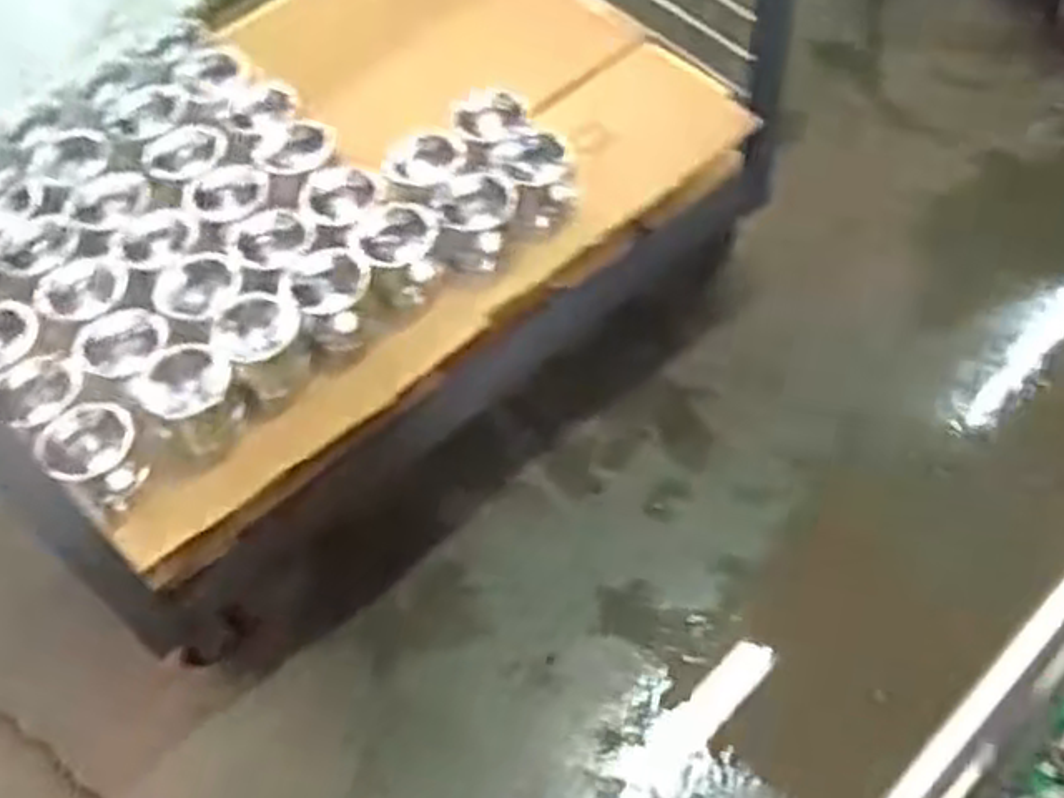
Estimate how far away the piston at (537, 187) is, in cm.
138.3
